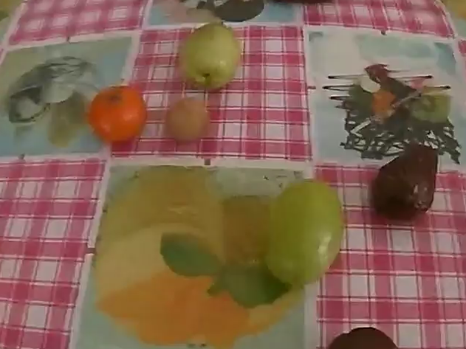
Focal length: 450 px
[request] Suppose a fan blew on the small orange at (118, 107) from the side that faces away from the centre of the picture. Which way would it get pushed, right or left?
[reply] Right.
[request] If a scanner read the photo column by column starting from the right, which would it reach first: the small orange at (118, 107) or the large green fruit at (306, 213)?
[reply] The large green fruit.
